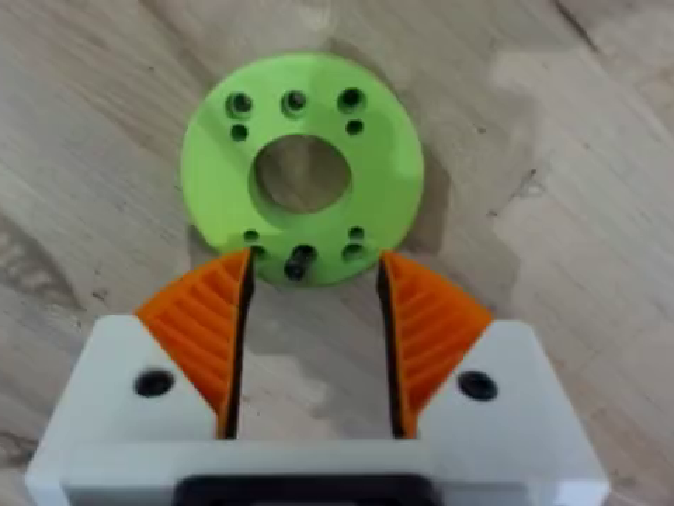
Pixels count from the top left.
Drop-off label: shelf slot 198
Q: Which one's further back, point 89,433 or the lime-green disc located at 302,166? Answer in a sentence.
A: That's the lime-green disc located at 302,166.
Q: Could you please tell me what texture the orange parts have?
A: Parallel raised ridges
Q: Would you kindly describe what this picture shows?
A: A white gripper with two orange fingers is open near a lime-green ring-shaped disc with several small holes, lying on a wood-grain surface.
Q: Point 511,193 — depth? Roughly is fine. Tell me briefly.
A: Looks like 207 mm.
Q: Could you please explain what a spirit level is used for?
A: A spirit level is used to check whether a surface is perfectly horizontal or vertical.
Q: Is the distance from the camera to the dark screw located at 298,263 smaller than the distance from the camera to point 596,425? Reply YES or NO.
A: YES.
Q: Given point 101,221 and point 212,47, return the one farther from the camera. Tell me briefly.
A: Point 101,221.
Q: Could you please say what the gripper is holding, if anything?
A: The gripper does not appear to be holding anything, as its fingers are open.
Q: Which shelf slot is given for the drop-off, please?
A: Slot 198
